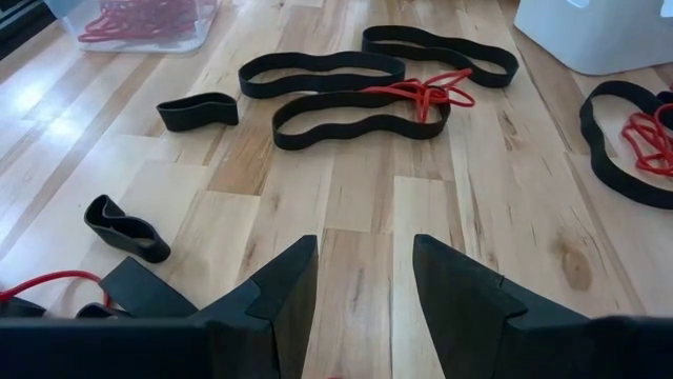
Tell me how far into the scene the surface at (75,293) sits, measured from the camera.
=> Approximately 7.1 inches
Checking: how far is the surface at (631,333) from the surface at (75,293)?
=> Approximately 9.0 inches
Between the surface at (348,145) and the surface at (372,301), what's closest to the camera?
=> The surface at (372,301)
